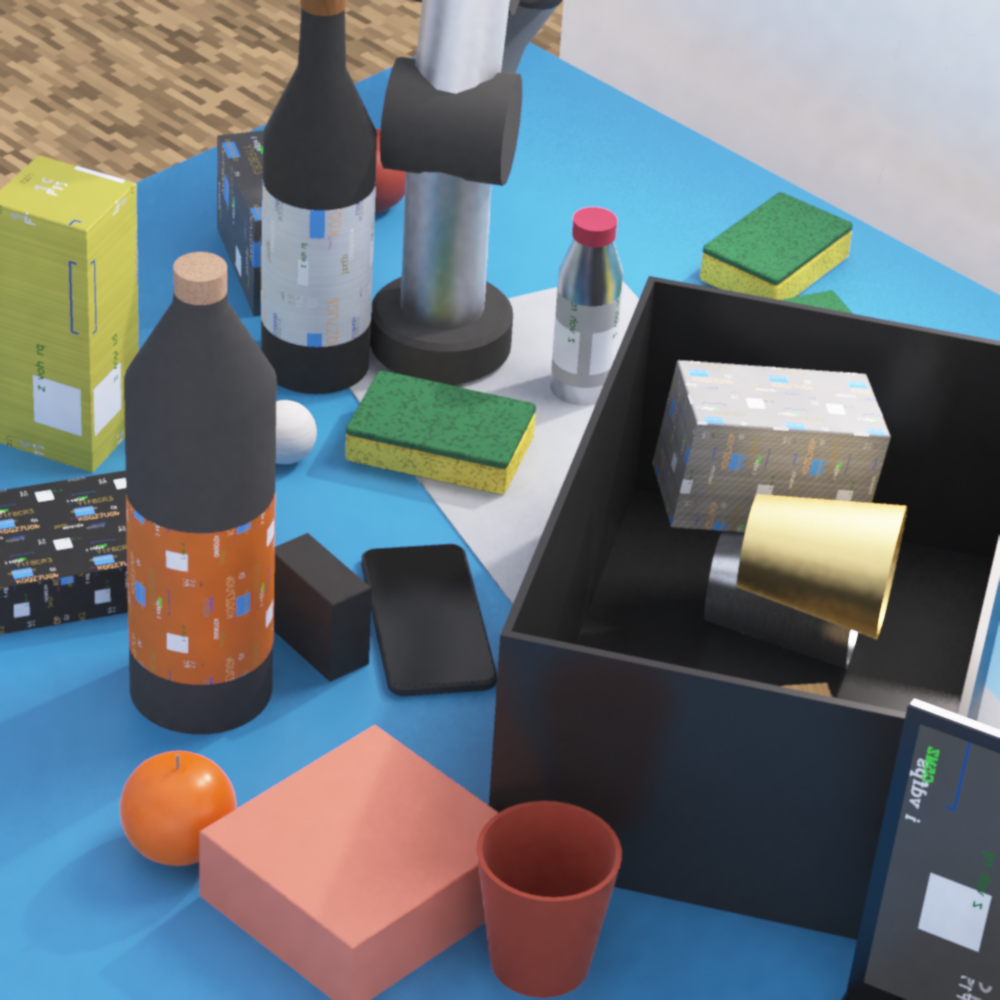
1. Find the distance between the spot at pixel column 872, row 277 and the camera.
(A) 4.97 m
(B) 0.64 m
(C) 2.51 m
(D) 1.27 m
C
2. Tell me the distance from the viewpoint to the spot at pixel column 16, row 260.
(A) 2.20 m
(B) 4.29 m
A
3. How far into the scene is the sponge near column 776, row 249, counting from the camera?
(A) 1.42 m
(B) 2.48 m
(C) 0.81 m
B
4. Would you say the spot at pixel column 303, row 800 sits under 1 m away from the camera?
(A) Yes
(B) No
B
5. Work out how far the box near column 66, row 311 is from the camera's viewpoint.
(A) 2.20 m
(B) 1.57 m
A
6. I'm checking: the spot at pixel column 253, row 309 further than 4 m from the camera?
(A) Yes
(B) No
B
